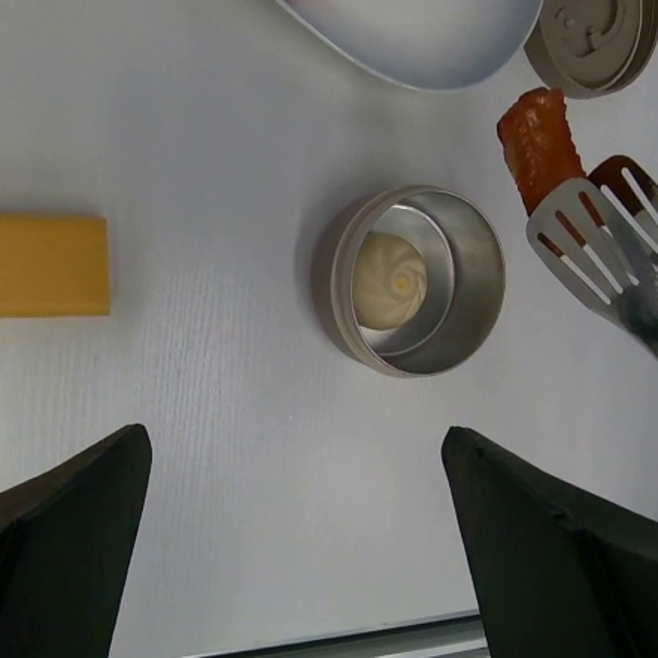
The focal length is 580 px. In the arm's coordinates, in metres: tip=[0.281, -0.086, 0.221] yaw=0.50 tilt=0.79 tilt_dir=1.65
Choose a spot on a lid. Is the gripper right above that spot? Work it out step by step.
Lid: at (590, 48)
Spot straight below the gripper: (163, 341)
Offset right in the image: about 0.306 m
Offset up in the image: about 0.206 m
Image right, in the arm's axes = (cos(yaw), sin(yaw)) = (cos(0.50), sin(0.50)) = (0.878, 0.479)
Image up, in the arm's axes = (-sin(yaw), cos(yaw)) = (-0.479, 0.878)
Move = offset right * image right + offset up * image up = 0.306 * (0.878, 0.479) + 0.206 * (-0.479, 0.878) = (0.170, 0.327) m
Target = tip + move = (0.281, -0.086) + (0.170, 0.327) = (0.451, 0.241) m
Length of the move = sqrt(0.170^2 + 0.327^2) = 0.369 m
Lined up (within 0.02 m)? 0.369 >= 0.02, so no
